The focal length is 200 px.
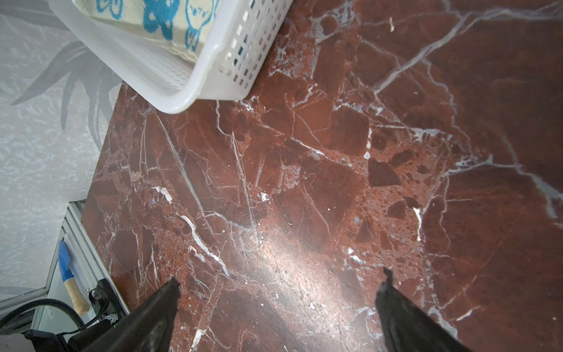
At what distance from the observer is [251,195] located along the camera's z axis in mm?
251

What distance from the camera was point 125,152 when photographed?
379 mm

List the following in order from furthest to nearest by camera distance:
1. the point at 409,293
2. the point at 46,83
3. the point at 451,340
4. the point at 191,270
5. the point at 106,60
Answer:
1. the point at 46,83
2. the point at 191,270
3. the point at 106,60
4. the point at 409,293
5. the point at 451,340

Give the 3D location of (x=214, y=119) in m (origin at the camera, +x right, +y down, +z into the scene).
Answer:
(-0.083, -0.075, 0.278)

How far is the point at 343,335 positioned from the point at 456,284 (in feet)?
0.366

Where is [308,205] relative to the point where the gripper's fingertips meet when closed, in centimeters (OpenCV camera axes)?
(3.9, -2.1, 12.3)

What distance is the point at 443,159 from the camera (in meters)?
0.165

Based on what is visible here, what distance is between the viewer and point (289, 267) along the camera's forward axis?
0.746 feet

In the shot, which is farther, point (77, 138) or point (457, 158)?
point (77, 138)

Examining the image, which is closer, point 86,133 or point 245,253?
point 245,253

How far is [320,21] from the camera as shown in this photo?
0.210 m

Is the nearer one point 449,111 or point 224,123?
point 449,111

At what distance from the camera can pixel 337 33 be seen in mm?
203

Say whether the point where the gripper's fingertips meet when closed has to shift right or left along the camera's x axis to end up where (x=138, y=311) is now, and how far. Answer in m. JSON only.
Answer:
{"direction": "left", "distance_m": 0.049}

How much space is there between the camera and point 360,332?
0.194 m

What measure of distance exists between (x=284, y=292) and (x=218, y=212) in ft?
0.420

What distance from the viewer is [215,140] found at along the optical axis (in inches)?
10.91

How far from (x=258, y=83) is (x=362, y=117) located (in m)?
0.131

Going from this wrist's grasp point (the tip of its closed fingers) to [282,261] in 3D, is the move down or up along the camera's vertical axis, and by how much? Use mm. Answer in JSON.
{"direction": "down", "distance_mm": 41}

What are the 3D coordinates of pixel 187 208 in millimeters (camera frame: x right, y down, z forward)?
(-132, 45, 303)

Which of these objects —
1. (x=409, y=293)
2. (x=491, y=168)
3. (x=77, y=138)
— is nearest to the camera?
(x=491, y=168)

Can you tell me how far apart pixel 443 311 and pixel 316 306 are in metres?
0.110

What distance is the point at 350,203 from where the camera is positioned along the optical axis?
198 millimetres

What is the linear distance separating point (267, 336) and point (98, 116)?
53.3 centimetres

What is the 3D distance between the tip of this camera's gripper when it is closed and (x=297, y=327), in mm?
171

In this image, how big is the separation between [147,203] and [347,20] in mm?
384

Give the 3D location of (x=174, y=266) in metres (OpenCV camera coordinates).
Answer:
(-0.160, 0.134, 0.318)
